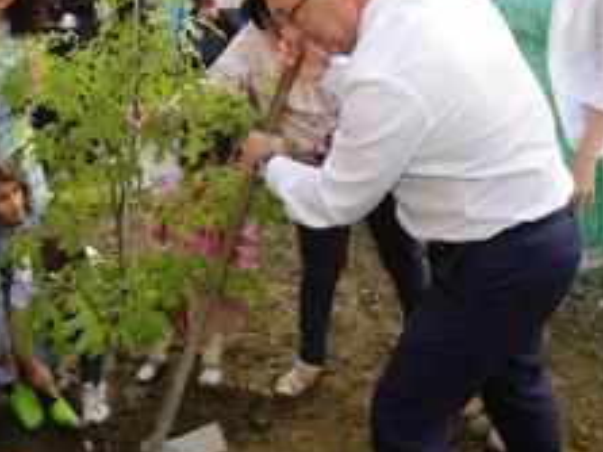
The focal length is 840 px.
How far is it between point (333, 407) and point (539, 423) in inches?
42.0

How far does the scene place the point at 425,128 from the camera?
197 centimetres

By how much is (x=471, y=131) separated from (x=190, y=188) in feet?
2.78

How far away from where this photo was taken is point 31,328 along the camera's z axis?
88.2 inches

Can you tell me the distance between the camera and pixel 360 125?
1992 mm

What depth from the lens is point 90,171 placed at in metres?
2.33

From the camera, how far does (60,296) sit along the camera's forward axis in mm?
2331

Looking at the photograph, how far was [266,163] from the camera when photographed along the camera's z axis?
7.65ft

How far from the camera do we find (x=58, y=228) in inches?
89.3

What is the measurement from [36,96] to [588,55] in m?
1.86

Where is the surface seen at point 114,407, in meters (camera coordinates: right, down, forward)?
(-0.62, 0.59, 2.70)

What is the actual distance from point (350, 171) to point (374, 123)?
0.45 ft

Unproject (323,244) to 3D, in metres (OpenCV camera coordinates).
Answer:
(0.07, 0.08, 3.42)

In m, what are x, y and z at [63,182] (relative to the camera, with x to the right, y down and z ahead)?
(-0.69, -0.12, 2.34)

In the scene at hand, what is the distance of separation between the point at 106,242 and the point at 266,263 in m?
1.11

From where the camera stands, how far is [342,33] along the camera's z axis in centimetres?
211

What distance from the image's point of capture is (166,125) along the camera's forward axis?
2360 millimetres
